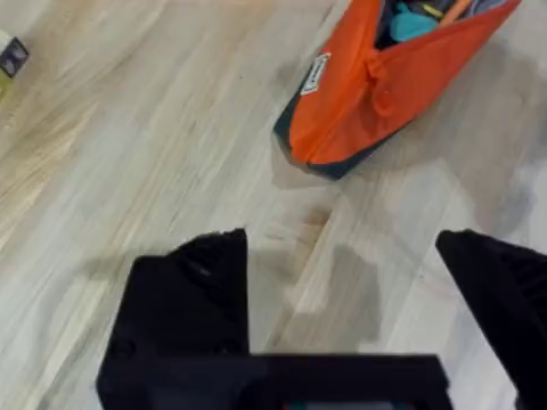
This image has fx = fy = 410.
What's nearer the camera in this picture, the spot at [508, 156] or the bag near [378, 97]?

bag near [378, 97]

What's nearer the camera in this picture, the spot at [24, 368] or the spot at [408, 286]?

spot at [24, 368]

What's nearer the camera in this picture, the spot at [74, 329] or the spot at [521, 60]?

spot at [74, 329]

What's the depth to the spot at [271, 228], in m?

0.363

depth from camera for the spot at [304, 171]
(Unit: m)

0.378

